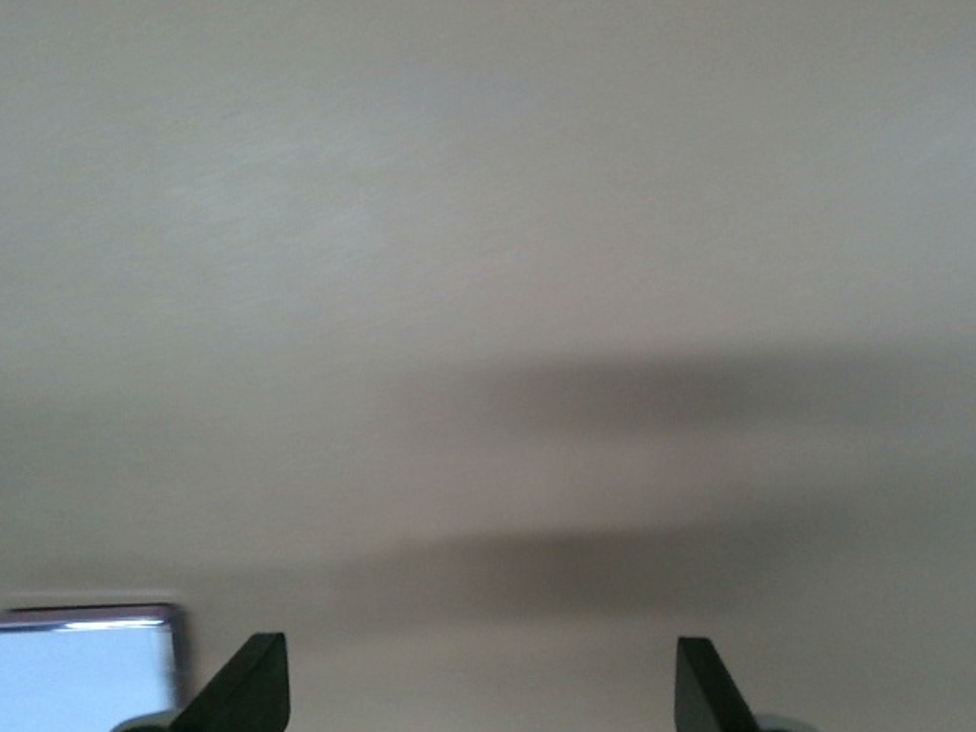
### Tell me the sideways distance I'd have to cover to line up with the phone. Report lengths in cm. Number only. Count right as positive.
-17.3

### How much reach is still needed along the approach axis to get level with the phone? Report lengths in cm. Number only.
9.2

